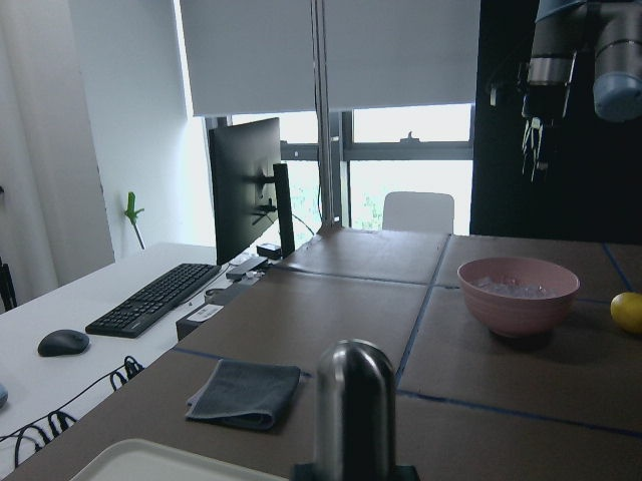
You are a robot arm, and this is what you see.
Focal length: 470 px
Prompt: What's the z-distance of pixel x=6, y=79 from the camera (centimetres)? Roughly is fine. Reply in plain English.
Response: Looking through the camera, pixel x=6, y=79 is about 220 centimetres away.

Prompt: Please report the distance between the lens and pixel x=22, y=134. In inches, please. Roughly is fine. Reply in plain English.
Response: Along the camera's viewing axis, pixel x=22, y=134 is 91 inches out.

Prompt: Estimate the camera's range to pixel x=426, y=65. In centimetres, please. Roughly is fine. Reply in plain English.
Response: Looking through the camera, pixel x=426, y=65 is about 245 centimetres away.

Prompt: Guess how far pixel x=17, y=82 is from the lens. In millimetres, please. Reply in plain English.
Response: Along the camera's viewing axis, pixel x=17, y=82 is 2243 millimetres out.

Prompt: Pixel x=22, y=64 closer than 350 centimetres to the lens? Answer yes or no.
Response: yes

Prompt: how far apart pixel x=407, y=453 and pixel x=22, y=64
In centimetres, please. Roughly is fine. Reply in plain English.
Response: Taking depth into account, pixel x=407, y=453 and pixel x=22, y=64 are 250 centimetres apart.

